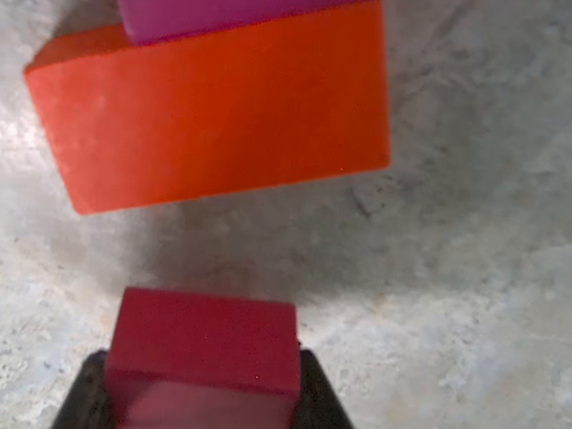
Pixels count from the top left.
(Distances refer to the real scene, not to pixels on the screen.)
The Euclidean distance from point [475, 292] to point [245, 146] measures 6.7 cm.
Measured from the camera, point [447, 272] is 11.6 cm away.
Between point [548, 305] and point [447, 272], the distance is 2.4 cm.
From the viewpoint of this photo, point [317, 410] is 8.5 cm away.
